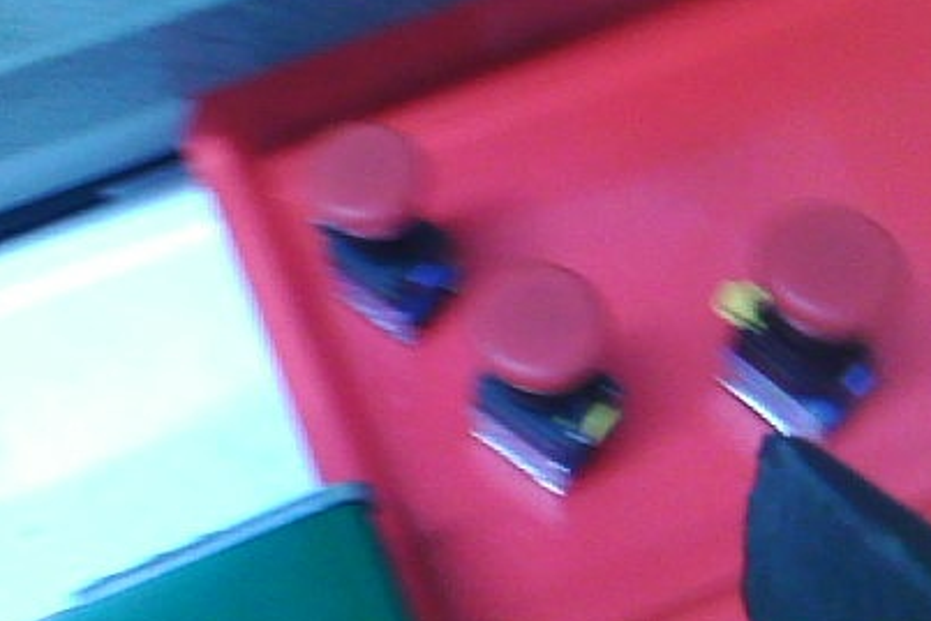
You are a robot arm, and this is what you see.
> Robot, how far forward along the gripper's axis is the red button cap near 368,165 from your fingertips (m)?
0.230 m
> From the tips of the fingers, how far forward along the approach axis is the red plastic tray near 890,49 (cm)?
33.6 cm
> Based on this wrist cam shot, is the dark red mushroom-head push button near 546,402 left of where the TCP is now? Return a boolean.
false
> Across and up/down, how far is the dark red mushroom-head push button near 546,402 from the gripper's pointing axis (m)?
right 0.050 m / down 0.093 m
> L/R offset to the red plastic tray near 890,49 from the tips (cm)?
right 19.8 cm
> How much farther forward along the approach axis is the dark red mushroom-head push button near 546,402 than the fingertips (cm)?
19.0 cm
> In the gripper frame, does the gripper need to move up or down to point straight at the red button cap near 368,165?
down
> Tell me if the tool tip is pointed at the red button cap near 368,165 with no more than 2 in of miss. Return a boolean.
true
